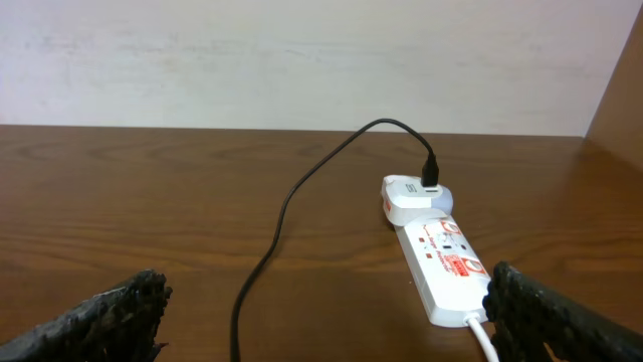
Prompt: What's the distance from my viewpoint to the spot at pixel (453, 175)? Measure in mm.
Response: 476 mm

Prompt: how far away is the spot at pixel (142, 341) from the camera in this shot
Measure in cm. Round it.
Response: 8 cm

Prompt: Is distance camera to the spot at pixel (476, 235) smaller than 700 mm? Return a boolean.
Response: true

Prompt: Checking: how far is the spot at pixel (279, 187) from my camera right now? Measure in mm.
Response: 440 mm

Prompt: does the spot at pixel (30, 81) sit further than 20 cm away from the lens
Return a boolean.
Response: true

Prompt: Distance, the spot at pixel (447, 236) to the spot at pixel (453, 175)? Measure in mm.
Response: 178 mm

